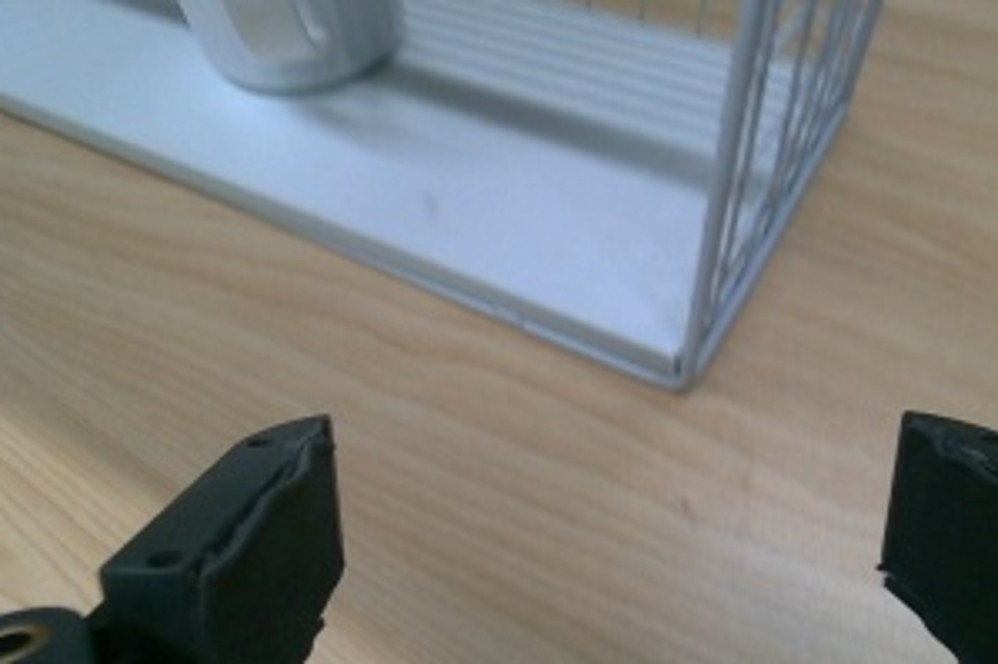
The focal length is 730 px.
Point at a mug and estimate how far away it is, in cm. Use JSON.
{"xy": [292, 38], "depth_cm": 26.6}
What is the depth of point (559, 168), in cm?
24.5
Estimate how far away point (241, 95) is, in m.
0.28
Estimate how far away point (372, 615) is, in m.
0.18
